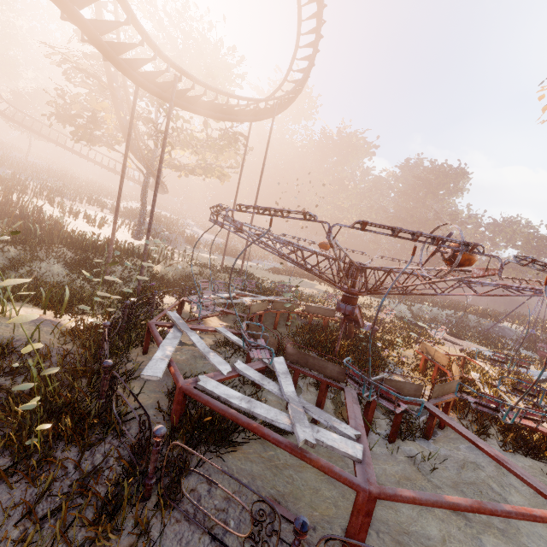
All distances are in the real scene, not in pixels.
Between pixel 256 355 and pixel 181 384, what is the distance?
1389 mm

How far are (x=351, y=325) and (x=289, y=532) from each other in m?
7.99

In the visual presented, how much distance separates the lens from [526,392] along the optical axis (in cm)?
443

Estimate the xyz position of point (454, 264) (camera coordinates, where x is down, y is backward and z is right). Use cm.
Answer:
(-15, -453, 299)

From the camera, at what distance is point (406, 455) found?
19.0 feet

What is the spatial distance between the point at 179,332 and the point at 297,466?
3976mm

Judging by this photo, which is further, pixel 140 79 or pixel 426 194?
pixel 426 194

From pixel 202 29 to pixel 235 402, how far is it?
27473mm

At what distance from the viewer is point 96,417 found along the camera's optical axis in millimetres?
4477

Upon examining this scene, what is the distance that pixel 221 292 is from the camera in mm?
9852

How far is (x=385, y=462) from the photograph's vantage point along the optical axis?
18.2ft

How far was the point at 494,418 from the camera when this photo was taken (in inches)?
298

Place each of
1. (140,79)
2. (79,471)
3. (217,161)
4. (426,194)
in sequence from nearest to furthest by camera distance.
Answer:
(79,471)
(140,79)
(217,161)
(426,194)

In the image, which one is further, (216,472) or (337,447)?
(216,472)

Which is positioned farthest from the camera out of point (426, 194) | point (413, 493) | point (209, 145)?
point (426, 194)

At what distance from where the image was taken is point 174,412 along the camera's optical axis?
474 cm

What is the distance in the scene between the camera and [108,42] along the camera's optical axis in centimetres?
941

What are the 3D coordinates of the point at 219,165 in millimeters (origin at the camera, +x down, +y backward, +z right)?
(-11575, -29281, -5810)

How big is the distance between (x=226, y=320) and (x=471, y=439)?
9917 mm

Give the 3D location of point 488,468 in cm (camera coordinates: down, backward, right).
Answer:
(395, -554, 435)

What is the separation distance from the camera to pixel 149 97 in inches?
733

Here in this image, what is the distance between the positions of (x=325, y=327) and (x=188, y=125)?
57259 millimetres

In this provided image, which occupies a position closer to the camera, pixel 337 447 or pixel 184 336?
pixel 337 447
